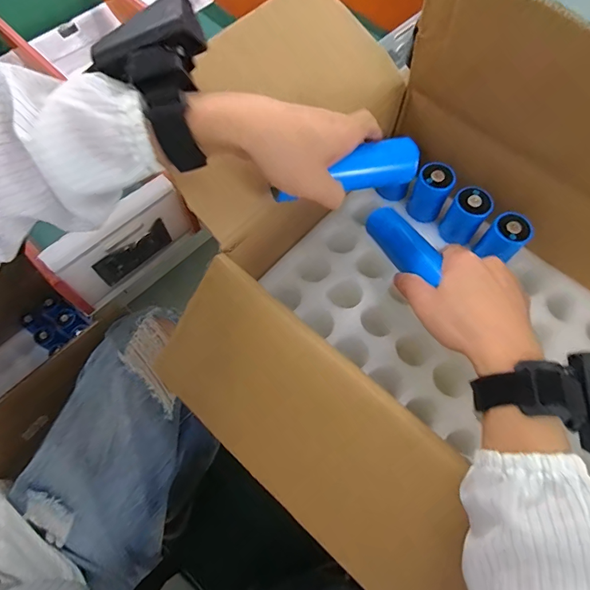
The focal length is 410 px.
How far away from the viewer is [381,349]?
0.446 m

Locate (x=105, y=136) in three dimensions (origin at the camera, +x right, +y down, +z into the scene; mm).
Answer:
(-119, -99, 256)

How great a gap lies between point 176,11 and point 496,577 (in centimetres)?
38.5

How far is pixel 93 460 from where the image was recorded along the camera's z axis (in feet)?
1.739

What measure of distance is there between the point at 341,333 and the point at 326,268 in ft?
0.263

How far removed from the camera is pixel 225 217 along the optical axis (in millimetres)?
356

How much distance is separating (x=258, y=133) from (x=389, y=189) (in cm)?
27.5

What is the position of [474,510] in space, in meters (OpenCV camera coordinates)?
(0.117, 0.141, 0.267)

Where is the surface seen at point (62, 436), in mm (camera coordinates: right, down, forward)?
(-304, 185, 536)

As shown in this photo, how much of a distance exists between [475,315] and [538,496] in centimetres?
12.1

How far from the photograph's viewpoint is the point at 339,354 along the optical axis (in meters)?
0.337

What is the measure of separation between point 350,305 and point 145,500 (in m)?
0.391

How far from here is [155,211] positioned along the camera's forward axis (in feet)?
1.635

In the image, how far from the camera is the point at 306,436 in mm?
330

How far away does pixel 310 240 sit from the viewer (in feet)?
1.612

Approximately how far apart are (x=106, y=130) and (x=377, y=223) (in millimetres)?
277

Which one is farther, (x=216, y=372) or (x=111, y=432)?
(x=111, y=432)

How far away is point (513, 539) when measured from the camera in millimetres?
234

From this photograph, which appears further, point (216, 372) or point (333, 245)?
point (333, 245)

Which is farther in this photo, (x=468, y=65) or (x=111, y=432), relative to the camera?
(x=111, y=432)

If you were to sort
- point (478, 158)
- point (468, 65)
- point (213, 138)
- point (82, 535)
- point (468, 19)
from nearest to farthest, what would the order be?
1. point (213, 138)
2. point (468, 19)
3. point (468, 65)
4. point (478, 158)
5. point (82, 535)

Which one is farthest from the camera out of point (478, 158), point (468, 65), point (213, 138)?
point (478, 158)

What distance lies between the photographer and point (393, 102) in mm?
444
